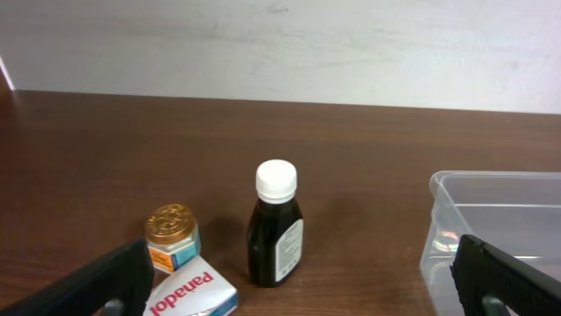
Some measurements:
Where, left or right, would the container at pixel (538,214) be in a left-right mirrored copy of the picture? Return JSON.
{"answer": "left"}
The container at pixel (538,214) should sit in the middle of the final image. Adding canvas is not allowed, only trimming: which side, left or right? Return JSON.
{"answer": "left"}
